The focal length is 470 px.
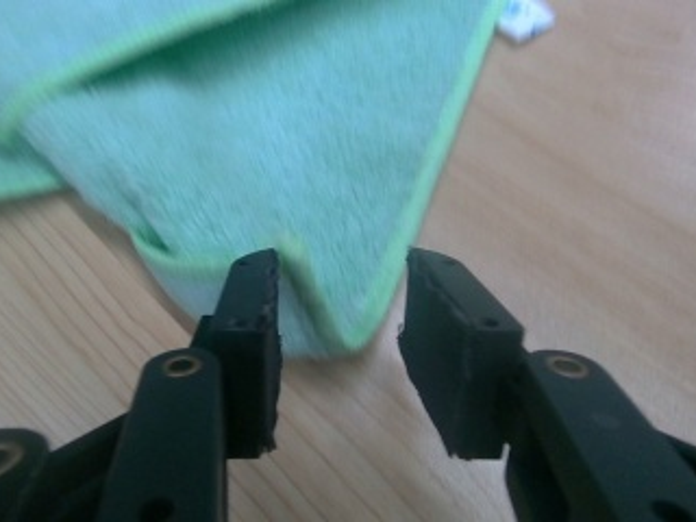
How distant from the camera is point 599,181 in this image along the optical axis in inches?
6.49

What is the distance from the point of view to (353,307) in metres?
0.14

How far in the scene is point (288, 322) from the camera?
13.2 cm

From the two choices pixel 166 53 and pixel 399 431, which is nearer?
pixel 399 431

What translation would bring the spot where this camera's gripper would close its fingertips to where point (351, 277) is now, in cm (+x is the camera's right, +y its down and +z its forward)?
(0.3, -0.2, 3.1)

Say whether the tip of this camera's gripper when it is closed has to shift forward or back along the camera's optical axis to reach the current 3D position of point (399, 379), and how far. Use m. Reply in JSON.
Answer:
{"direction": "forward", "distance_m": 0.027}

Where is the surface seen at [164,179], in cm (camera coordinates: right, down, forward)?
(-6.5, -2.9, 16.0)

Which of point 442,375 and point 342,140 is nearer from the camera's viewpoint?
point 442,375

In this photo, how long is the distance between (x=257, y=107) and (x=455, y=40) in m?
0.08

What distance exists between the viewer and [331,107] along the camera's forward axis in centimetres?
17.8

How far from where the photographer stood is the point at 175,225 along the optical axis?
154mm

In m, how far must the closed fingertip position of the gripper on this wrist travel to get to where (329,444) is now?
0.05

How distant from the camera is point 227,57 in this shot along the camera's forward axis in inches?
7.29

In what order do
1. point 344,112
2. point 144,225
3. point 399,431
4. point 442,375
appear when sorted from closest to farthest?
point 442,375, point 399,431, point 144,225, point 344,112

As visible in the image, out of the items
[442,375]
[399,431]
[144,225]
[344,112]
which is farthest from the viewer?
[344,112]

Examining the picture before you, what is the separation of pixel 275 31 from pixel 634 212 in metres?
0.15

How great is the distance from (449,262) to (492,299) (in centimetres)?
1.7

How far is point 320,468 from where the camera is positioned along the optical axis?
13.0 cm

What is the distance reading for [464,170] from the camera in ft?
0.55

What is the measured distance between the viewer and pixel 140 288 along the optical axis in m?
0.15

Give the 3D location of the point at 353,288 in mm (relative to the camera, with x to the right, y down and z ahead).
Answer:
(1, 8, 141)

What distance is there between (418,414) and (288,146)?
101mm

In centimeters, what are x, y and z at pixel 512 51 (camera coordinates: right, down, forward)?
(6.4, -8.2, 19.1)

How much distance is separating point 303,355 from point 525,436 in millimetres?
75

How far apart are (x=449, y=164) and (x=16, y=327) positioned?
159mm

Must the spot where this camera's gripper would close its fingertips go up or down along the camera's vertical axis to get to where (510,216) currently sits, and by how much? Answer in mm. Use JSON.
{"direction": "up", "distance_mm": 21}
